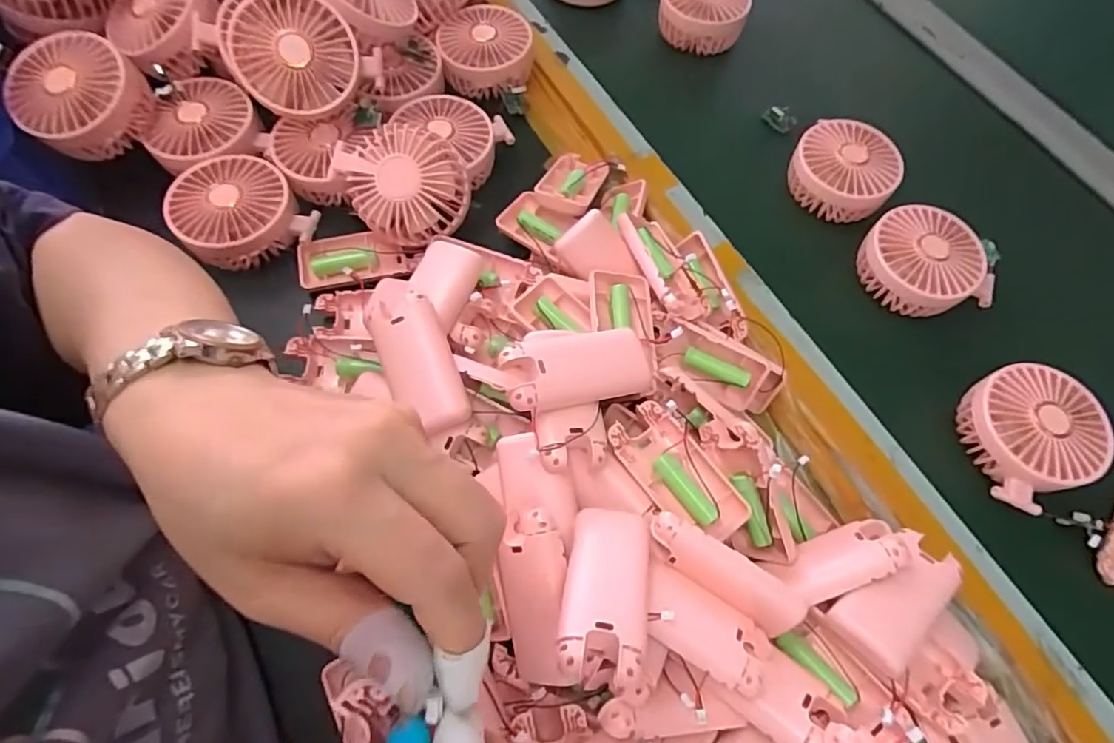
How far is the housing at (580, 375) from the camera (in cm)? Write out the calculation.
Edges: (508, 390), (653, 379)
Physical size ≈ 9.2 cm
Size in pixels = sqrt((653 - 508)^2 + (390 - 379)^2) = 145 px
Focal length ≈ 560 px
Depth = focal length * physical size / size in pixels = 560 * 9.2 / 145 = 35.5 cm
